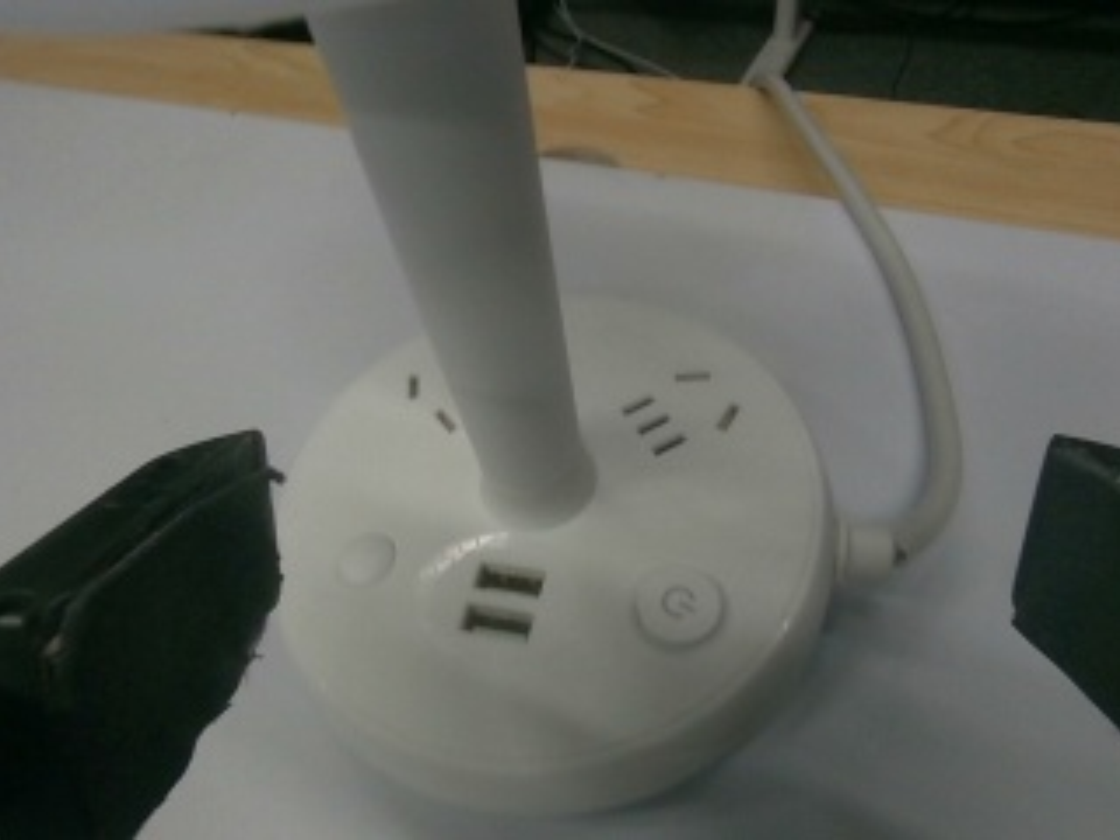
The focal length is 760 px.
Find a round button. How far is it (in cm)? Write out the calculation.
Pixel: (677, 596)
Edges: (638, 607), (722, 607)
Span in the image = 722 - 638 = 84 px
Real span: about 1.5 cm
Depth = focal length * real span / span in the image = 760 * 1.5 / 84 = 13.6 cm
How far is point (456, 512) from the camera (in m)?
0.161
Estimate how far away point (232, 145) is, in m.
0.324
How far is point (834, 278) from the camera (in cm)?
23.5
